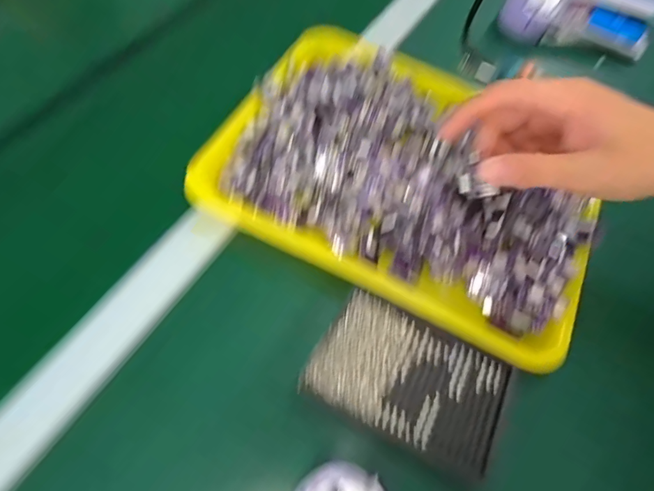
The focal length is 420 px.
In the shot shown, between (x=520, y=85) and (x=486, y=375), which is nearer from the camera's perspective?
(x=520, y=85)

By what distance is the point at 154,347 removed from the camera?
48.5 cm

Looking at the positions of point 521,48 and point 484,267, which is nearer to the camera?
point 484,267

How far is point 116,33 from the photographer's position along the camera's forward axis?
3.082 ft

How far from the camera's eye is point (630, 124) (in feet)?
0.82

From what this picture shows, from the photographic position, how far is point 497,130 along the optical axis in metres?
0.30

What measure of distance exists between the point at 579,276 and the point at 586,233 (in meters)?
0.04

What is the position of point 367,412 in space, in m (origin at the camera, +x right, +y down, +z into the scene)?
(0.028, 0.117, 0.296)

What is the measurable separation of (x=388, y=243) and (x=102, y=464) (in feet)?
1.08

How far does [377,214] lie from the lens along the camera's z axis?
370 mm

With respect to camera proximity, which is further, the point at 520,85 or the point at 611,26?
the point at 611,26

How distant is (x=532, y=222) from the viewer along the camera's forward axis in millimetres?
363

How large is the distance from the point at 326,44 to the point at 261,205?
200 millimetres

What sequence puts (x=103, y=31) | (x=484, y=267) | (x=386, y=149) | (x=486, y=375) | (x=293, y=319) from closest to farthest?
(x=486, y=375)
(x=484, y=267)
(x=386, y=149)
(x=293, y=319)
(x=103, y=31)

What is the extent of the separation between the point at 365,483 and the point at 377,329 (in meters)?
0.10

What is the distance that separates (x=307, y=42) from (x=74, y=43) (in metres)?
0.77

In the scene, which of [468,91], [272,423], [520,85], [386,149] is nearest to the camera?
[520,85]

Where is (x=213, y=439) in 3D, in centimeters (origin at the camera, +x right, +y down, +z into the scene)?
(-12.4, 21.2, 46.2)

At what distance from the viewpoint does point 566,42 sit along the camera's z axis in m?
0.53

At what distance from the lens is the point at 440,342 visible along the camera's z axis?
0.33 m

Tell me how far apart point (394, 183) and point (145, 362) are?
338mm

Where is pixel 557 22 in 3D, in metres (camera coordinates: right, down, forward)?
(0.281, -0.271, 0.516)

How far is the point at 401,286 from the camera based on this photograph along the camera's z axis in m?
0.33
